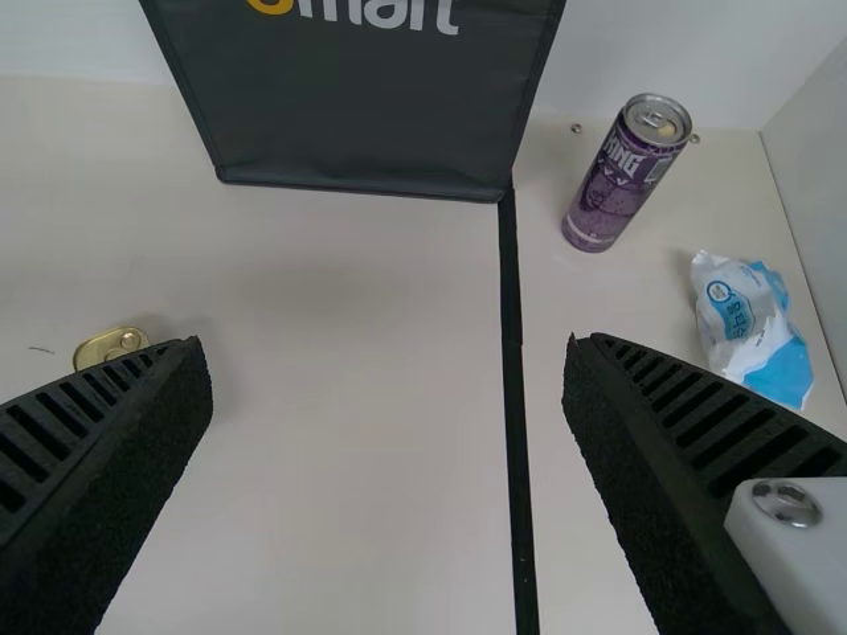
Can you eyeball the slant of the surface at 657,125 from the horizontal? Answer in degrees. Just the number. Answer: 5
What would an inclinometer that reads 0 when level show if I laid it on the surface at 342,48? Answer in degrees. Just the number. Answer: 90
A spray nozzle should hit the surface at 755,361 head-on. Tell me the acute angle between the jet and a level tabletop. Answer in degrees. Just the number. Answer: 44
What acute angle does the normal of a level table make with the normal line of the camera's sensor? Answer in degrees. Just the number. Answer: 25
